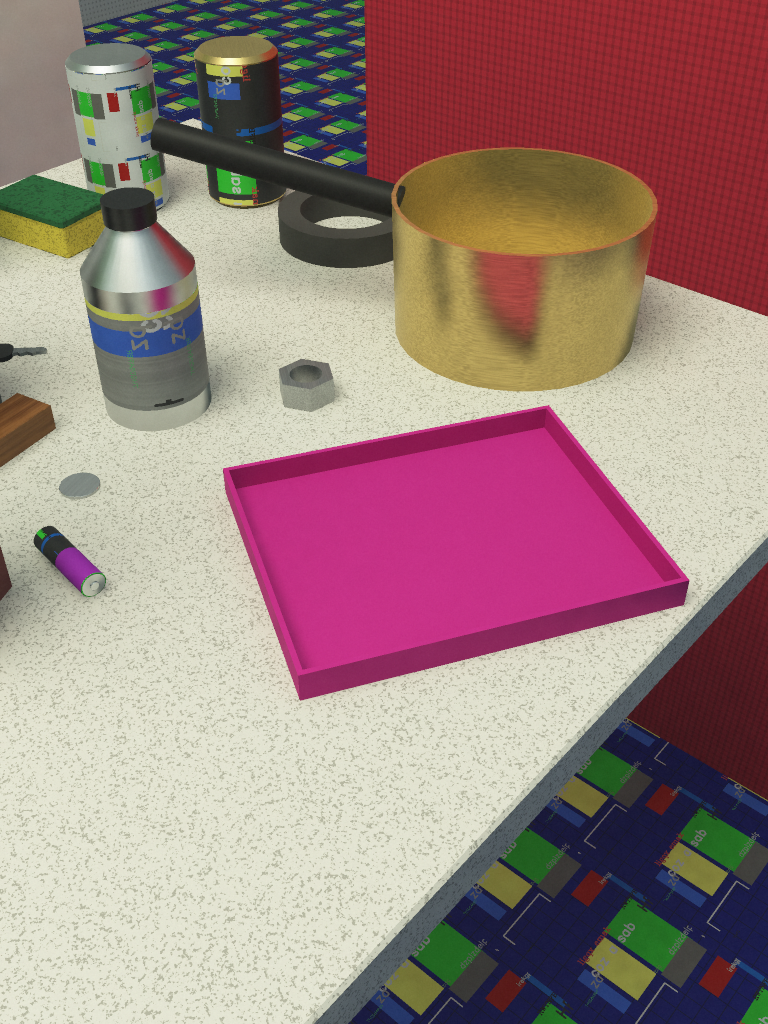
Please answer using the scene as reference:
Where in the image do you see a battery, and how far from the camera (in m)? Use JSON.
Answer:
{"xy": [69, 561], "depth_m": 0.567}

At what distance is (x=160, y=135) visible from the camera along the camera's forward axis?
0.741m

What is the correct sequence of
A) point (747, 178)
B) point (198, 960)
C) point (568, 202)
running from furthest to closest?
point (747, 178) > point (568, 202) > point (198, 960)

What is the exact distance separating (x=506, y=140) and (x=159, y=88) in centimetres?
266.4

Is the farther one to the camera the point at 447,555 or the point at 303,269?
the point at 303,269

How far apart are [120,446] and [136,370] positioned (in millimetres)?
48

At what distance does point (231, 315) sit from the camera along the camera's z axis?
791 mm

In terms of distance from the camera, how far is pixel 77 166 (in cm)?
100.6

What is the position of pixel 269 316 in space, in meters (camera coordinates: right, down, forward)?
(-0.081, -0.139, 0.790)

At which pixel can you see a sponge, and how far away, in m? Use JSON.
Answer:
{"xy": [50, 215], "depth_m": 0.850}

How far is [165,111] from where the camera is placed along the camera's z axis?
3.372 m

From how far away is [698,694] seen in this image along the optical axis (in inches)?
55.32

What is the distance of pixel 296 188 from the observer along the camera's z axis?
2.434ft

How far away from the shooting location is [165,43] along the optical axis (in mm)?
3903

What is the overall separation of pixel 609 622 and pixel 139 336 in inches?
12.15

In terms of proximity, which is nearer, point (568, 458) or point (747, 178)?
point (568, 458)

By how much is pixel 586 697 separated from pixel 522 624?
45mm

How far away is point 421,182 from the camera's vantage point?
2.503ft

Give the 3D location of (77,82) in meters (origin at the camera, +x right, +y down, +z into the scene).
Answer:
(-0.234, -0.328, 0.852)
